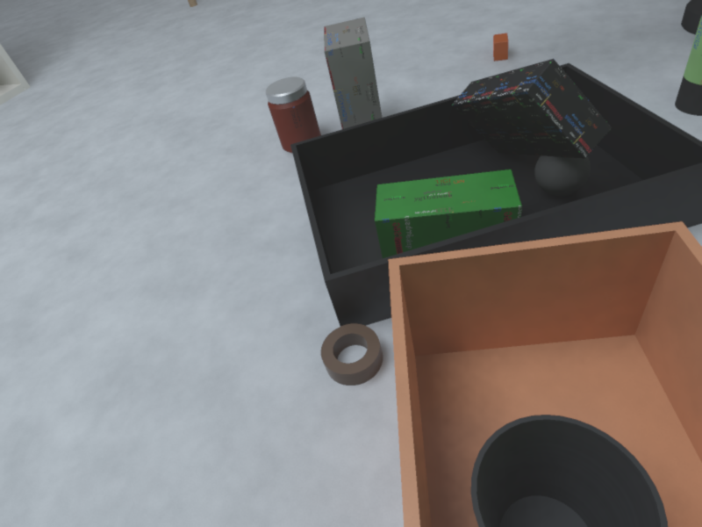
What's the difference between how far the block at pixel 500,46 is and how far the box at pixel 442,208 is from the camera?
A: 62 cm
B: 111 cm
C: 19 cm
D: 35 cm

D: 35 cm

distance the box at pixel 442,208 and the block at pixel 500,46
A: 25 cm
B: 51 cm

B: 51 cm

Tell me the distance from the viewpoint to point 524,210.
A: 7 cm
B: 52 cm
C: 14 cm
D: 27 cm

B: 52 cm

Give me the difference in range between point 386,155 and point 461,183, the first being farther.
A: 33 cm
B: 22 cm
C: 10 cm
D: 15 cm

D: 15 cm

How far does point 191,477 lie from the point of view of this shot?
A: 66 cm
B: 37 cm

B: 37 cm

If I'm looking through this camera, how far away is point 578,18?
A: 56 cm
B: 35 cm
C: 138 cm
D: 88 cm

D: 88 cm

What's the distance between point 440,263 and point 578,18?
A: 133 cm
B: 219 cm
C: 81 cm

C: 81 cm

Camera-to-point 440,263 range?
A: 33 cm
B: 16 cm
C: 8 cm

A: 33 cm

